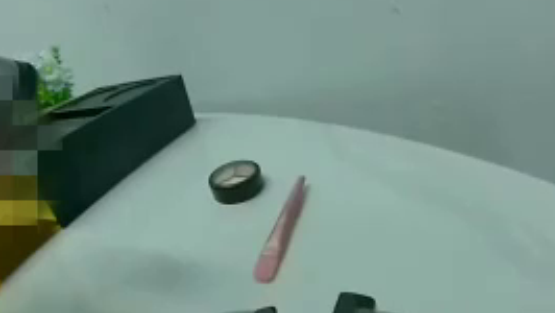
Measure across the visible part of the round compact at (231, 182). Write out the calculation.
Actual size ≈ 4.7 cm
Edges: (212, 187), (262, 175)
Size in the image = √((262 − 212)² + (187 − 175)²) = 51 px
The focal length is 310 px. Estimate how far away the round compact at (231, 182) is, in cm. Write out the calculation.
Distance = focal length × actual size / size in the image = 310 × 4.7 / 51 = 28.6 cm
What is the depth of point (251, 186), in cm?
27.5
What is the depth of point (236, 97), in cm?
50.1
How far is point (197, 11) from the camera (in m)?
0.45
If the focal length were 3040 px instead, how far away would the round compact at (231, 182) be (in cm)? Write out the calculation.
Distance = focal length × actual size / size in the image = 3040 × 4.7 / 51 = 280.2 cm
